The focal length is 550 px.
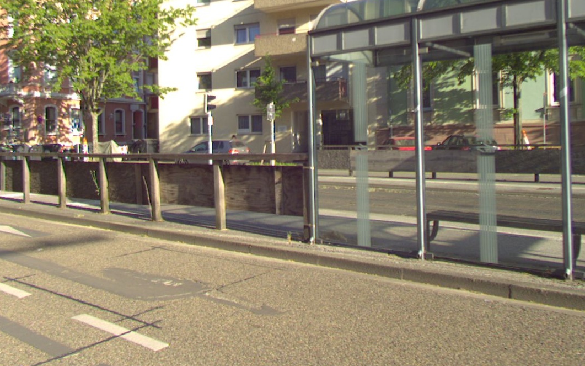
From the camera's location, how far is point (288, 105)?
29.1m

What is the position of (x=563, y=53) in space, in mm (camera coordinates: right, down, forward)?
(2432, -1137, 5047)

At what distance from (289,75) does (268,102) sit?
609 cm

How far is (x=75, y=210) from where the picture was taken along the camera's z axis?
9753 millimetres

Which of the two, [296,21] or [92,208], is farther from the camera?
[296,21]

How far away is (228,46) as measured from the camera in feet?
111

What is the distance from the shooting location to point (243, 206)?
754 centimetres

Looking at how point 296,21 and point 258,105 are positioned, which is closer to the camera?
point 258,105

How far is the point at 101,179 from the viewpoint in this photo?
9.38 metres

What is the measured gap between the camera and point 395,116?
30.2 metres

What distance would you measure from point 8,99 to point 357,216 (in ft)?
133

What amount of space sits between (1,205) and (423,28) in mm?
9157

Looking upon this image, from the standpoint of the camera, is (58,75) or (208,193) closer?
(208,193)

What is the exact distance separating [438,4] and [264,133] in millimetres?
28029

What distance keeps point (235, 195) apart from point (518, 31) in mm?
4116

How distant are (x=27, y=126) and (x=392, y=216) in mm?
39052

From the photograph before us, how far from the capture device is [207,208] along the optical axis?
9.78 meters

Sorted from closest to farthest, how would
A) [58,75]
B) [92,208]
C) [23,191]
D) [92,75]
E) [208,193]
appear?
[208,193] < [92,208] < [23,191] < [92,75] < [58,75]

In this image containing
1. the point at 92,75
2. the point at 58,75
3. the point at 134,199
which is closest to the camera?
the point at 134,199

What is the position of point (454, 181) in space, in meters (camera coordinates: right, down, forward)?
(4.52, -0.06, 15.83)

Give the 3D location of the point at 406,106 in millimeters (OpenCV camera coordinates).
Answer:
(6112, -4023, 29814)

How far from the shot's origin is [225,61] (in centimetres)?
3413

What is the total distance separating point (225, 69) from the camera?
34138 mm
